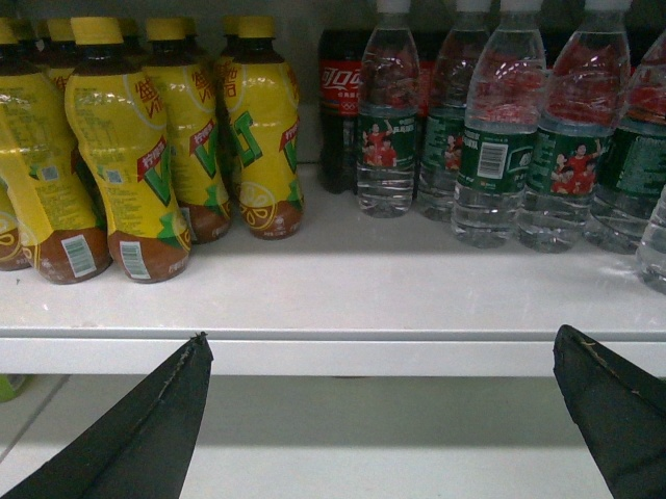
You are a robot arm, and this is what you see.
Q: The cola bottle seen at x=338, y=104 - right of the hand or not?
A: Nope.
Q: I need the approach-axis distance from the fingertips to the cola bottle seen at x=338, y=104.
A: 16.5 inches.
